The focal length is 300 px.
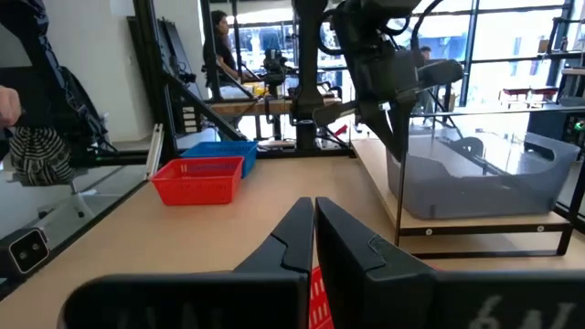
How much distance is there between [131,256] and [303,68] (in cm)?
49.2

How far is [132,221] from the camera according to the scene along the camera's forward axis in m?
0.493

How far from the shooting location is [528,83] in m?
3.158

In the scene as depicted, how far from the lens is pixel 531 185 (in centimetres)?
33.9

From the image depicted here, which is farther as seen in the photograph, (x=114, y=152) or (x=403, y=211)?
(x=114, y=152)

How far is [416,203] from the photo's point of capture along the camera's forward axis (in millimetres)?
345

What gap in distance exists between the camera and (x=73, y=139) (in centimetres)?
78.7

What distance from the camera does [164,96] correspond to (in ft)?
2.423

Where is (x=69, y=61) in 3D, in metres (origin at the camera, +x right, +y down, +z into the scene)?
(-2.143, -1.004, 2.847)

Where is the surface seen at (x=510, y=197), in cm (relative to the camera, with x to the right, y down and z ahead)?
(25.5, 3.7, 34.7)

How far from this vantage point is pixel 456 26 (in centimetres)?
306.7

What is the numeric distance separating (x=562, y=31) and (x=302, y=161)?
3710mm

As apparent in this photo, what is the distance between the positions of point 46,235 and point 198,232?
0.645 feet

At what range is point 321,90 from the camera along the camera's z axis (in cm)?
71.0

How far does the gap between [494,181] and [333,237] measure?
1.118 ft

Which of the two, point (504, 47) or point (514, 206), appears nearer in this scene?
point (514, 206)

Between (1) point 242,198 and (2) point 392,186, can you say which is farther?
(1) point 242,198

